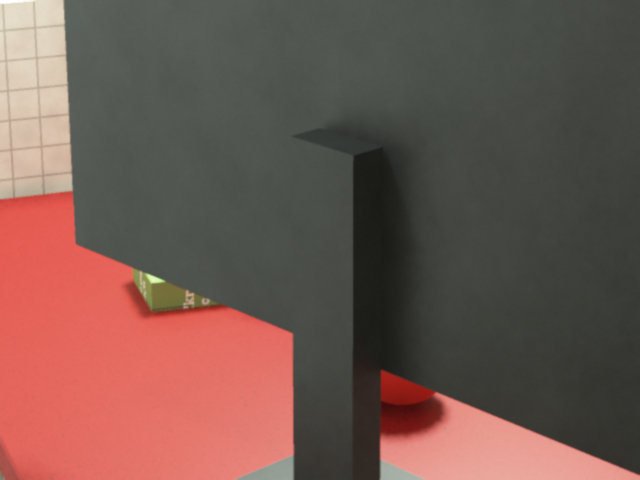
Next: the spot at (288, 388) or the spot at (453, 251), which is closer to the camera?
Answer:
the spot at (453, 251)
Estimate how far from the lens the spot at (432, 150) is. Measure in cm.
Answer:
116.3 centimetres
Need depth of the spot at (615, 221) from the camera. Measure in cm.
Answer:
107.3 centimetres
